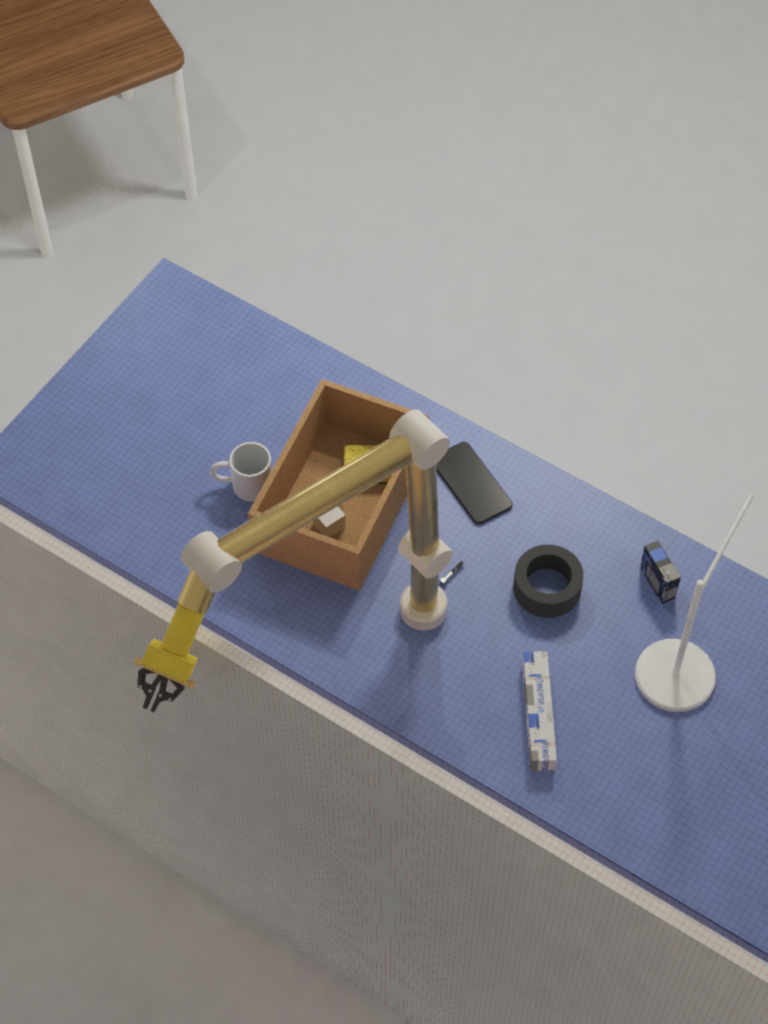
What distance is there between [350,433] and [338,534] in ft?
0.691

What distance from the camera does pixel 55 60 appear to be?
4287 mm

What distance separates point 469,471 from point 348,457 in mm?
213

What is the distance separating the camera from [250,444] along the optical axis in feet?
10.813

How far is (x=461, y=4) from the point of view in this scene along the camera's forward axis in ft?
16.511

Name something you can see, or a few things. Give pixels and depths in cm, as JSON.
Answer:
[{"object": "mug", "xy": [246, 469], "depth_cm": 335.5}, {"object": "block", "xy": [331, 522], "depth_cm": 325.1}]

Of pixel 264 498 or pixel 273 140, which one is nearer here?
pixel 264 498

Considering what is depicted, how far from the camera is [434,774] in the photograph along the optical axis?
8.674 feet

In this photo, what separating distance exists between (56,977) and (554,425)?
1.621 meters

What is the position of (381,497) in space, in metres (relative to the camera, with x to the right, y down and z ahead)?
(-0.004, -0.024, 3.186)

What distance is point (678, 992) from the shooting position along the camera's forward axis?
2692mm

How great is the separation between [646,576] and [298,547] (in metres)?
0.589

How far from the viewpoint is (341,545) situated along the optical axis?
313.7 cm

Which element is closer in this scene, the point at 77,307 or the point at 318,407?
the point at 318,407

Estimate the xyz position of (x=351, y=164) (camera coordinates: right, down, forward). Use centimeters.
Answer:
(-8.0, -85.7, 473.4)

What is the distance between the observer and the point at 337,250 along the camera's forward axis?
4.588m

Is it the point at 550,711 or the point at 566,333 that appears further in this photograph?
the point at 566,333

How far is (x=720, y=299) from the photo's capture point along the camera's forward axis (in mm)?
4507
